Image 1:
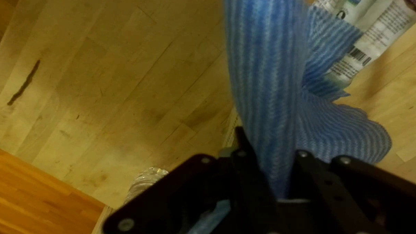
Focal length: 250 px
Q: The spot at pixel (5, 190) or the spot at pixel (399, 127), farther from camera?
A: The spot at pixel (5, 190)
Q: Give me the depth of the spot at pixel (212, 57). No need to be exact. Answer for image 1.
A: 273mm
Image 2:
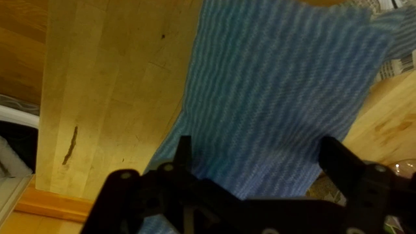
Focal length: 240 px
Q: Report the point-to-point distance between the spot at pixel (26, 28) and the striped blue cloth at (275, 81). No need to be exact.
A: 1379mm
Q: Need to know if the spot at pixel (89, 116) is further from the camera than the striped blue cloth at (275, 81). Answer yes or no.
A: Yes
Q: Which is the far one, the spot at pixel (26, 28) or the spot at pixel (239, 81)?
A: The spot at pixel (26, 28)
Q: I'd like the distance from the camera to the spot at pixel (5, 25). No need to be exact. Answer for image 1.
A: 1177mm
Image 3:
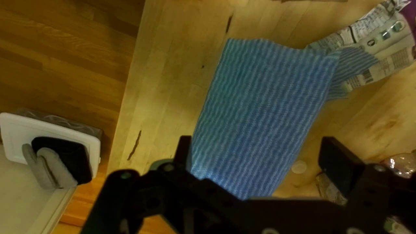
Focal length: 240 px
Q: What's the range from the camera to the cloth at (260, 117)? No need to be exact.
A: 237mm
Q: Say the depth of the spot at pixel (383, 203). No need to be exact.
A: 85mm
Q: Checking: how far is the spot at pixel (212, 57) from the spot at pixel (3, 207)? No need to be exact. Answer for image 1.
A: 2276mm
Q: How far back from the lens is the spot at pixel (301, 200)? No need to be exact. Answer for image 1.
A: 99mm
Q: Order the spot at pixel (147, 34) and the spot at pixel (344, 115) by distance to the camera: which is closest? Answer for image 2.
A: The spot at pixel (344, 115)
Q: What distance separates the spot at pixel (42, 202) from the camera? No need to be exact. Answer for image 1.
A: 1804mm
